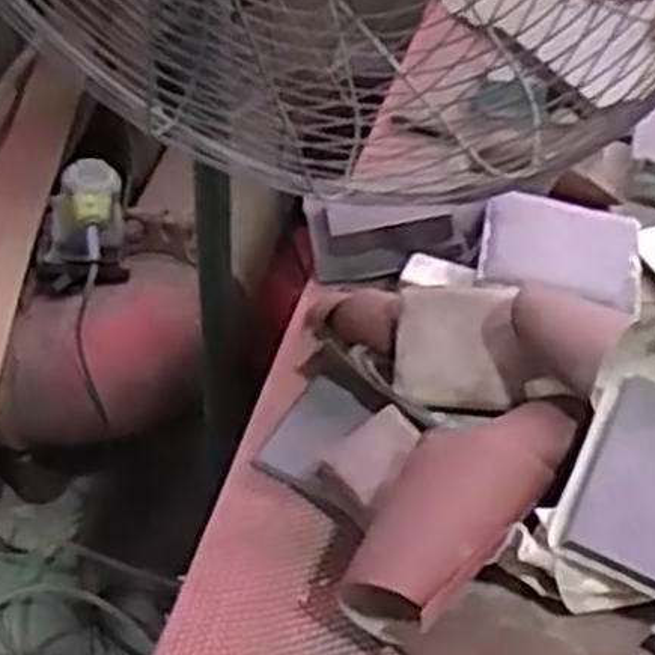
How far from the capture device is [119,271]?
134.1 centimetres

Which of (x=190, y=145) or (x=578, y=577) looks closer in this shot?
(x=578, y=577)

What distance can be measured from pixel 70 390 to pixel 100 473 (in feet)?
0.937

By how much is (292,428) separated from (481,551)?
7.66 inches

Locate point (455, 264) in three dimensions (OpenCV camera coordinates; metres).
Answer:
(0.098, -0.048, 0.859)

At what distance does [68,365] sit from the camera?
51.49 inches

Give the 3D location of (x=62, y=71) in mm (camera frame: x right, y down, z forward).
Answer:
(-385, -370, 1551)

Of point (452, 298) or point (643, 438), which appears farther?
point (452, 298)

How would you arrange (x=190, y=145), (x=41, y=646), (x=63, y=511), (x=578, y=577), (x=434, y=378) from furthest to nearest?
(x=63, y=511), (x=41, y=646), (x=190, y=145), (x=434, y=378), (x=578, y=577)

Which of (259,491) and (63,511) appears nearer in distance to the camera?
(259,491)

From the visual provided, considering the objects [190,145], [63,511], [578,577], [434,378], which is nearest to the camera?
[578,577]

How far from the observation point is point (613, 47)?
1.039 meters

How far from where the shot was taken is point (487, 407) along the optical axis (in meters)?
0.757

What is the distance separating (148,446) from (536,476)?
33.14 inches

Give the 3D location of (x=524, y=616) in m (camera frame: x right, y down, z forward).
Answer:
(0.123, 0.182, 0.679)

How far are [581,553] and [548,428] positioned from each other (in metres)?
0.090

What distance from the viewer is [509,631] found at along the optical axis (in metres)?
0.674

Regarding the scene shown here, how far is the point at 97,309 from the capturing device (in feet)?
4.422

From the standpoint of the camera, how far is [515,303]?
29.79 inches

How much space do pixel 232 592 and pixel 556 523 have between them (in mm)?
211

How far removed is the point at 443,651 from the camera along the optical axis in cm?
66.3

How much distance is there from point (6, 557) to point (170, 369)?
1.274 ft

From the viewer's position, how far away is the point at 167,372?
137.9 cm
